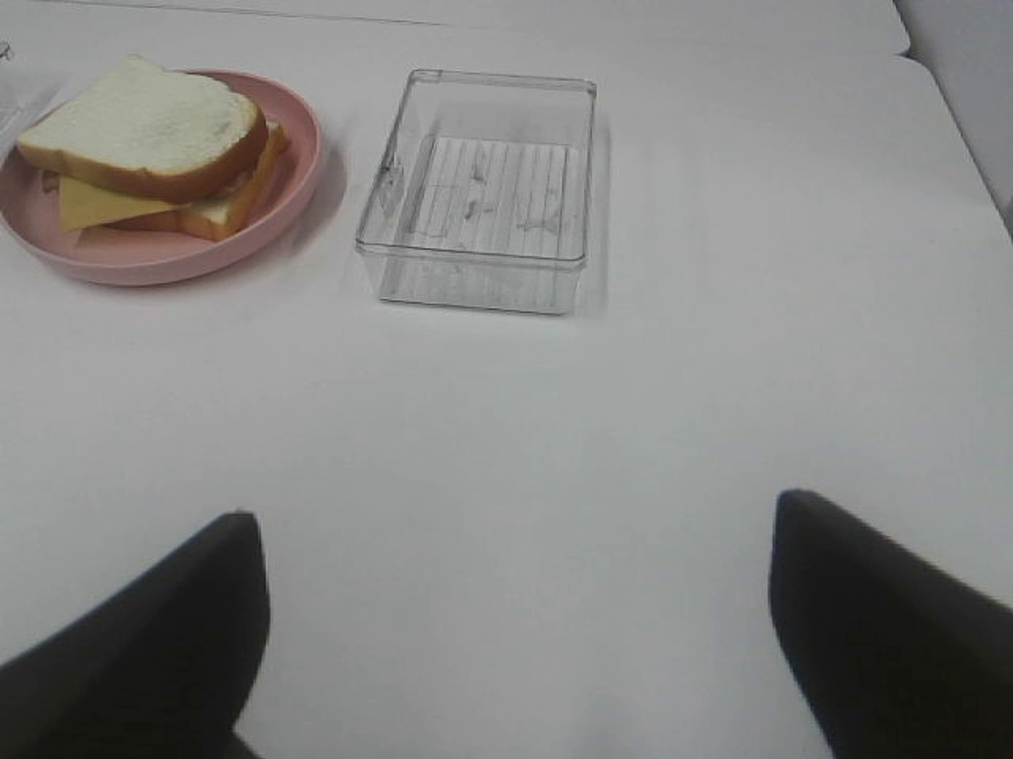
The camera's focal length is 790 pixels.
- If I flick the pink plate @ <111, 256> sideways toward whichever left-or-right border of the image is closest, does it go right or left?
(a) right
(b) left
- b
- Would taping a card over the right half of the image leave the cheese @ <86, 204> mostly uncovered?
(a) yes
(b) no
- a
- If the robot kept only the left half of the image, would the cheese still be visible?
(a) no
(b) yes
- b
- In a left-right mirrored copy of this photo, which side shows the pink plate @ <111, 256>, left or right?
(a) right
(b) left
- a
